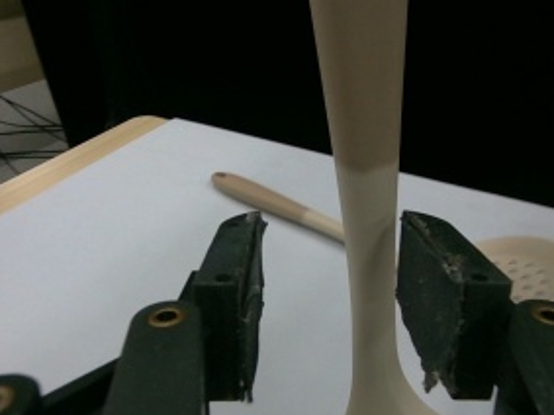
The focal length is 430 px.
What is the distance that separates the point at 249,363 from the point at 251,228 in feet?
0.098

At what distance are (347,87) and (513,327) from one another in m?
0.049

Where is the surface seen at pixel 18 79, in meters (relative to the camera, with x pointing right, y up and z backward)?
(-0.935, 0.465, -1.586)

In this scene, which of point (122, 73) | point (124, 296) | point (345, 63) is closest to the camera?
point (345, 63)

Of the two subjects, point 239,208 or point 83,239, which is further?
point 239,208

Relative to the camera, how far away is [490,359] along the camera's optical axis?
0.075 meters

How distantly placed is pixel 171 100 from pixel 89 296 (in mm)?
1242

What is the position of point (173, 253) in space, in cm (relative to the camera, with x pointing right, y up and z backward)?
(-8.7, -3.9, -36.1)

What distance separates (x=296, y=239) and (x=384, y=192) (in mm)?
291

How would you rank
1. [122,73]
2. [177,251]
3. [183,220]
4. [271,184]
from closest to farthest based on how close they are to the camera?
[177,251] → [183,220] → [271,184] → [122,73]

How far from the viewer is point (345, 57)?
70mm

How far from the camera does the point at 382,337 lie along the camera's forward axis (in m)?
0.119

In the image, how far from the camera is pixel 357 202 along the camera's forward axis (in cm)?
8.9

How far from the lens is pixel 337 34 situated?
6.8 cm

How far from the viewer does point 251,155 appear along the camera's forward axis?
19.74 inches

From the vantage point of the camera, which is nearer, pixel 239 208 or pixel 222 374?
pixel 222 374

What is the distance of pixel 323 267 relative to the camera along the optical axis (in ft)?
1.141

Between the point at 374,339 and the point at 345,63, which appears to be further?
the point at 374,339

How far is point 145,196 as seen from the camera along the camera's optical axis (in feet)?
1.420

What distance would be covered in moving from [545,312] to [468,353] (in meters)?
0.015

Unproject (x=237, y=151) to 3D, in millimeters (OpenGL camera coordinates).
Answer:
(-46, 66, -510)

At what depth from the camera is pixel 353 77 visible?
7.2 cm

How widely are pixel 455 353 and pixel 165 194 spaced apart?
389 millimetres
